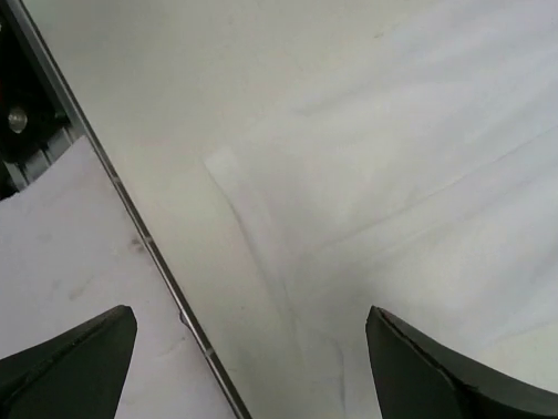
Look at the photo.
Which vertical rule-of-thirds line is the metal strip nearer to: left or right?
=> left
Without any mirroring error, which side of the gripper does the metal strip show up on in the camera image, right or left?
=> left
